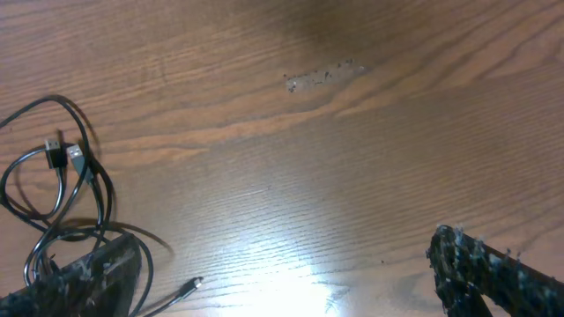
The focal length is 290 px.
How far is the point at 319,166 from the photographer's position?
304 millimetres

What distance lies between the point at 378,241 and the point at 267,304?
138 mm

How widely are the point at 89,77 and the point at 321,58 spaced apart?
25.9cm

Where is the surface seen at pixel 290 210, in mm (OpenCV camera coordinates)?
(12, 58, 308)

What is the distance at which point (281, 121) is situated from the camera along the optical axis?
30.5 centimetres

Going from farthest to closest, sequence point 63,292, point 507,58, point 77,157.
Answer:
point 77,157 > point 507,58 > point 63,292

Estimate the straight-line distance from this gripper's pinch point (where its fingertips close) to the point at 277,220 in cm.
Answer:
21.7

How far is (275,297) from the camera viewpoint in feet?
1.020

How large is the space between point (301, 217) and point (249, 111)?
0.127m

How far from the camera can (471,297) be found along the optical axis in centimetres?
6.7

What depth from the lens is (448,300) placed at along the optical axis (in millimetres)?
81

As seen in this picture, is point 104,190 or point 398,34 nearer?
point 398,34

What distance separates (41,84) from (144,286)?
0.259 m

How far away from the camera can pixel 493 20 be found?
0.941 ft

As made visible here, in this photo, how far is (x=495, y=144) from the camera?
0.290 m

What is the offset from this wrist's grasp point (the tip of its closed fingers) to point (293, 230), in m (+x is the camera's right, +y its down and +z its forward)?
(0.016, 0.044, 0.213)

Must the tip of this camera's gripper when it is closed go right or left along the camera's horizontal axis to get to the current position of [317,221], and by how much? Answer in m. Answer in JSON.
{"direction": "right", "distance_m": 0.041}

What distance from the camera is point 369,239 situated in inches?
11.88

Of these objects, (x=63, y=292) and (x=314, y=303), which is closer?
(x=63, y=292)

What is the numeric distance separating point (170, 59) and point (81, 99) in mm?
114

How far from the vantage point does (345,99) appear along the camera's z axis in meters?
0.300

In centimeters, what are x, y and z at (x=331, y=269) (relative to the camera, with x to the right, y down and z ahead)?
(5.6, 12.0, 30.5)

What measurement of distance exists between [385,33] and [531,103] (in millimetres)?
163

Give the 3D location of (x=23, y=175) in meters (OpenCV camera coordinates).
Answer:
(-0.297, 0.022, 0.329)

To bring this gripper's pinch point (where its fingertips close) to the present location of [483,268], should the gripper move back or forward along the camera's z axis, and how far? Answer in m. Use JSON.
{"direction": "back", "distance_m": 0.030}

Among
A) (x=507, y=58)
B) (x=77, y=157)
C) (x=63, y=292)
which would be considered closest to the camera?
(x=63, y=292)

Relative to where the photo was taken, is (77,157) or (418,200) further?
(77,157)
